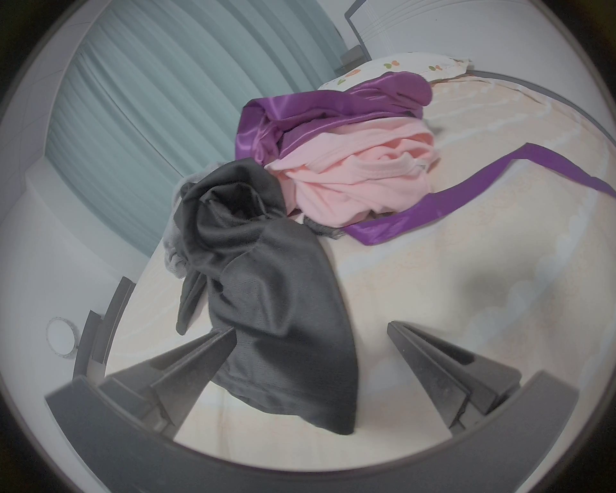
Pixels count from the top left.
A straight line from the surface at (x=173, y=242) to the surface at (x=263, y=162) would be 232 millimetres long.
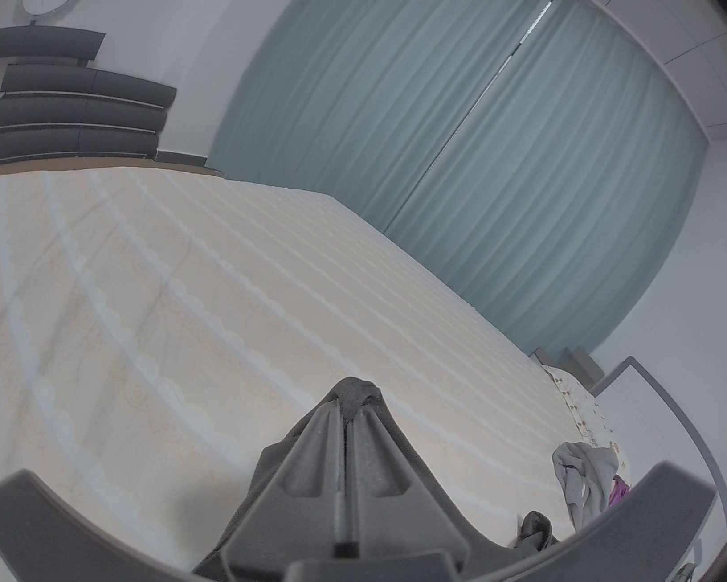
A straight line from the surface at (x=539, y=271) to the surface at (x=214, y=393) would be 1597 millimetres long.
